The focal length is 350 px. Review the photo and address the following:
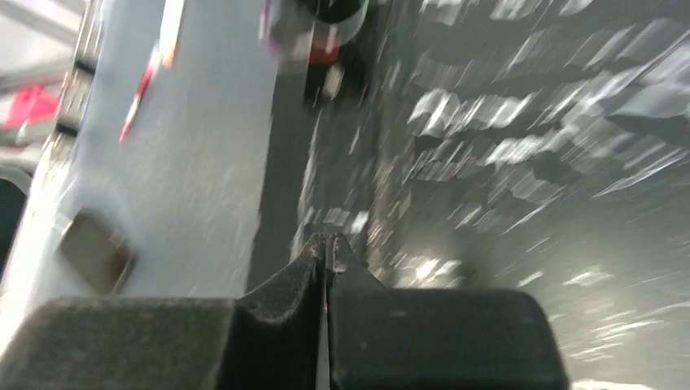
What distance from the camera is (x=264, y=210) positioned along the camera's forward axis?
1.198ft

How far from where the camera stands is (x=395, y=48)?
1.146 feet

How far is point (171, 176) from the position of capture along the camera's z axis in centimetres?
43.8

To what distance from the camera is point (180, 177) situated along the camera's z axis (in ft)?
1.415

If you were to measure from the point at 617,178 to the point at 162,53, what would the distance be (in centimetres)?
55.1

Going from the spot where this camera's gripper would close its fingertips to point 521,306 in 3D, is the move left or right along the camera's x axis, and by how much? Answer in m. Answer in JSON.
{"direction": "right", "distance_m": 0.025}

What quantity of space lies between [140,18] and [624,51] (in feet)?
2.079

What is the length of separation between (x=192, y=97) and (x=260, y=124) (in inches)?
5.11

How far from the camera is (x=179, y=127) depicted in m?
0.453

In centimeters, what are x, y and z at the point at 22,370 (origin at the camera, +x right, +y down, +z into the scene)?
(-2.8, 1.5, 3.0)

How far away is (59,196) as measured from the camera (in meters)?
0.533

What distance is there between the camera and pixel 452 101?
0.310 m

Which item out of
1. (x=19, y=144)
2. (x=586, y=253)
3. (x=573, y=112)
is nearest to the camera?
(x=586, y=253)

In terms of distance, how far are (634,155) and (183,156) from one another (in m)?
0.449

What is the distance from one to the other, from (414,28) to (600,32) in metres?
0.155

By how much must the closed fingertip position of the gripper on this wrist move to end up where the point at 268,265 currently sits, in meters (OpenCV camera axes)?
(-0.068, 0.048, 0.198)

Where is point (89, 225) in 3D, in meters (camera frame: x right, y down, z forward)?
(-0.347, 0.036, 0.475)

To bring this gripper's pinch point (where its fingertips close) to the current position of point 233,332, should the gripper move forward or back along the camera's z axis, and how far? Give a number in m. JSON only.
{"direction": "back", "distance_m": 0.112}

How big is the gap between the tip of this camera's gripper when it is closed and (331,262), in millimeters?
43

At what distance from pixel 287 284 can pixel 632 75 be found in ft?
0.997

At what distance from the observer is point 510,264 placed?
262 millimetres

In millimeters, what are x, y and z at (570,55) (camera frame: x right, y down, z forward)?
(179, -114, 278)

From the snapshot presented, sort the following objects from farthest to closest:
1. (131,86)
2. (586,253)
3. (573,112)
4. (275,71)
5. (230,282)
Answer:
(131,86) > (275,71) > (230,282) > (573,112) > (586,253)

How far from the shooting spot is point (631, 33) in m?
0.264

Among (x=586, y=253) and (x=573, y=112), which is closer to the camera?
(x=586, y=253)

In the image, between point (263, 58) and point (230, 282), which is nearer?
point (230, 282)
